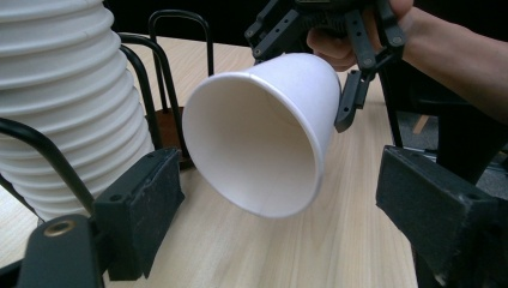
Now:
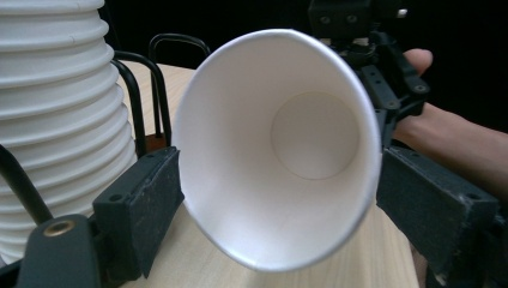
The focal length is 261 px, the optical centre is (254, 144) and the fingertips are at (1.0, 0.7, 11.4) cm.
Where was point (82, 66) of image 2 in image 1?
[96, 57]
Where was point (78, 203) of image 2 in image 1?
[105, 178]
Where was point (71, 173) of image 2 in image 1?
[96, 153]
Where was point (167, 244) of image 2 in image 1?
[183, 210]
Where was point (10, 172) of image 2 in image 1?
[51, 155]
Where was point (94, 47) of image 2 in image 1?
[104, 38]
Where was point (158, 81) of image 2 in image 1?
[161, 59]
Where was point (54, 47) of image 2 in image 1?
[72, 43]
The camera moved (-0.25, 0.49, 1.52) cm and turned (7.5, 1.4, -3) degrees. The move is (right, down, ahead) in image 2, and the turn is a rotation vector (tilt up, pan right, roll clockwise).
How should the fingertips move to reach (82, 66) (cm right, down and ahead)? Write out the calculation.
Match in image 1: (96, 57)
Lens distortion: small
With the camera's turn undone = (96, 57) rotated by (-7.5, -1.4, 3) degrees = (97, 85)
Shift in y = 85 - 66 = 19 px
Pixels from centre = 85 - 144 = -59 px
Depth = (focal length * move down - pixels from centre * move ahead) / shift = (261 * 0.49 - (-59) * 1.52) / 19 = (127.89 - (-89.68)) / 19 = 217.57 / 19 = 11.5 cm
Right of the camera = (x - centre x) * depth / focal length = (82 - 254) * 11.5 / 261 = -7.6 cm
Down from the camera = (y - centre y) * depth / focal length = (66 - 144) * 11.5 / 261 = -3.4 cm
From the fingertips = (right, down, depth) - fingertips = (-7.6, -3.4, 11.5) - (1.0, 0.7, 11.4) = (-8.6, -4.1, 0.1) cm
Between the fingers? no
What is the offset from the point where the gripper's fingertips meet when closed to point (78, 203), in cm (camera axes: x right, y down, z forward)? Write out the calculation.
Match in image 1: (105, 178)
Lens distortion: small, but there's too little parallax to triangulate reliably
Depth: about 13.9 cm
Right of the camera = (x - centre x) * depth / focal length = (78 - 254) * 13.9 / 261 = -9.4 cm
Down from the camera = (y - centre y) * depth / focal length = (203 - 144) * 13.9 / 261 = 3.1 cm
From the fingertips = (right, down, depth) - fingertips = (-9.4, 3.1, 13.9) - (1.0, 0.7, 11.4) = (-10.4, 2.4, 2.5) cm
Between the fingers? no
